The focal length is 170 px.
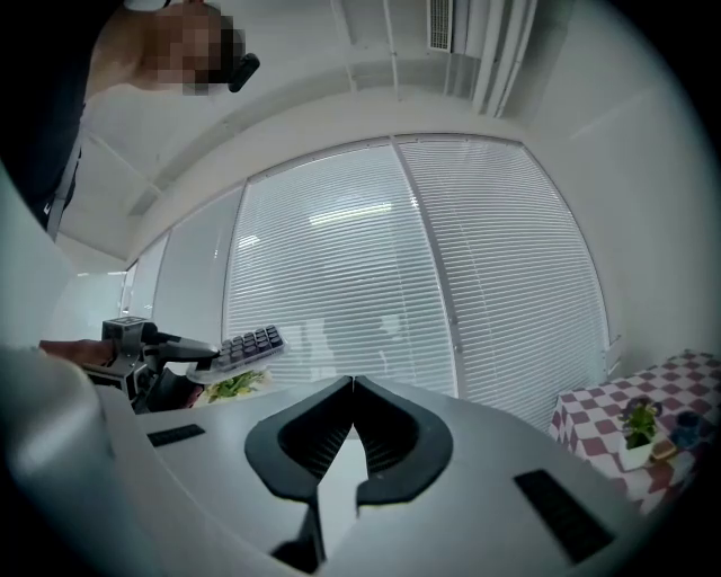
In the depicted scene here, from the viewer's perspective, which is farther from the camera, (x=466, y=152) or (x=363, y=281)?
(x=466, y=152)

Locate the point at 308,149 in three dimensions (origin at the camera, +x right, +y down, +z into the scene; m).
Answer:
(-0.337, -0.925, 0.899)

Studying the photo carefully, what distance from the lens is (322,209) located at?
2.622 ft

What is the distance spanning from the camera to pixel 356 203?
2.548ft

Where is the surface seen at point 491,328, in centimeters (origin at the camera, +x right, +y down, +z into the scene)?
(51.3, 14.5, 56.1)

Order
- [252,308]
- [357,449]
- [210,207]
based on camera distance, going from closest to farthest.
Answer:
[357,449] < [252,308] < [210,207]

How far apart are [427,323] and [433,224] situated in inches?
16.79

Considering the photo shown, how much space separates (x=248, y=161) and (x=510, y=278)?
167.5cm

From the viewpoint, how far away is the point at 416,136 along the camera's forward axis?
0.83m

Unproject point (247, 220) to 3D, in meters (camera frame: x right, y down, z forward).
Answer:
(-0.676, -0.426, 0.874)

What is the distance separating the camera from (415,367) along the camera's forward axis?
58.0 cm

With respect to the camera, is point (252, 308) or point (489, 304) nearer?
point (489, 304)

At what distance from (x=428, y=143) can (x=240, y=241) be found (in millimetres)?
1263

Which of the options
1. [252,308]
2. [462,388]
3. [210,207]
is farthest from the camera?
[210,207]

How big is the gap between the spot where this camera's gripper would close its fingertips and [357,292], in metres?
0.57

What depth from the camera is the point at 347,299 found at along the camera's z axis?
0.68 m

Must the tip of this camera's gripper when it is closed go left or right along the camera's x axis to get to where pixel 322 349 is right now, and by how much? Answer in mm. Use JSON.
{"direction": "left", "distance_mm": 139}

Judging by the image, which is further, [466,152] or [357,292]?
[466,152]

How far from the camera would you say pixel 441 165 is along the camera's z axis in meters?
0.76

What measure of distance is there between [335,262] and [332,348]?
0.36 metres

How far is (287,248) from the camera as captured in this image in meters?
0.78

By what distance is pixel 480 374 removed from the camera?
1.738 ft

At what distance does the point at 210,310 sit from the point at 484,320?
1.34m

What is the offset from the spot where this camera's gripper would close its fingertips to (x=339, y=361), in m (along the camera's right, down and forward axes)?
(-0.071, 0.216, 0.519)

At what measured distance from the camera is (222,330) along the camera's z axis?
28.72 inches

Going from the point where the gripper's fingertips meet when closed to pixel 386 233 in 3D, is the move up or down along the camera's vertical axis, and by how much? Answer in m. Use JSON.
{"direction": "up", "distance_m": 0.302}

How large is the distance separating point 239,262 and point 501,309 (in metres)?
1.27
